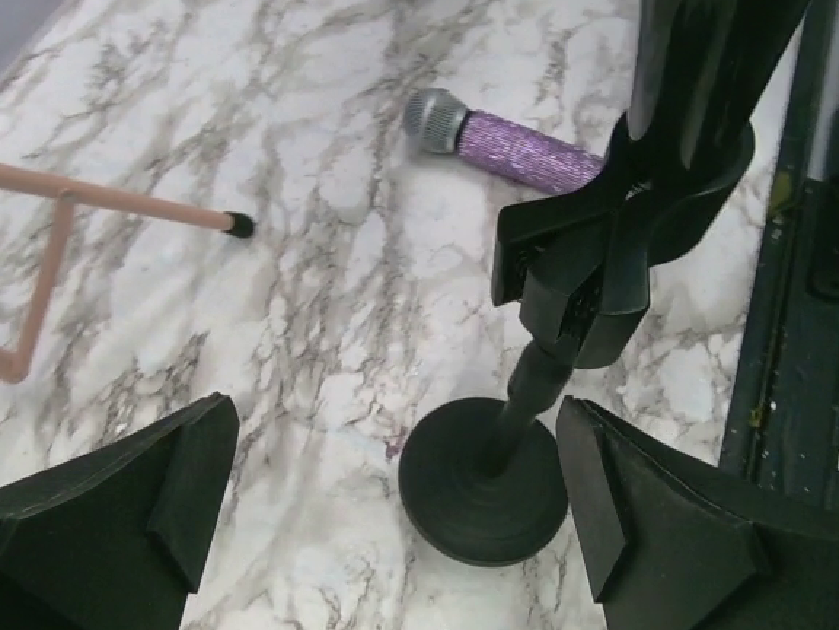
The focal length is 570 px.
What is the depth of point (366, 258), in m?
0.454
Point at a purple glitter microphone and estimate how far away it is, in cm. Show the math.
Pixel: (493, 143)
Opposite edges: (488, 171), (510, 121)
Apparent size = sqrt((510 - 488)^2 + (171 - 121)^2) = 55 px
Physical size ≈ 4.1 cm
Distance = focal length * physical size / apparent size = 570 * 4.1 / 55 = 42.5 cm
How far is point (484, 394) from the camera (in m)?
0.406
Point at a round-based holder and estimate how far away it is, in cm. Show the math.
Pixel: (482, 519)
Opposite edges: (463, 398), (498, 565)
Apparent size = sqrt((498 - 463)^2 + (565 - 398)^2) = 171 px
Physical size ≈ 10.6 cm
Distance = focal length * physical size / apparent size = 570 * 10.6 / 171 = 35.3 cm
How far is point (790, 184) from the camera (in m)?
0.466
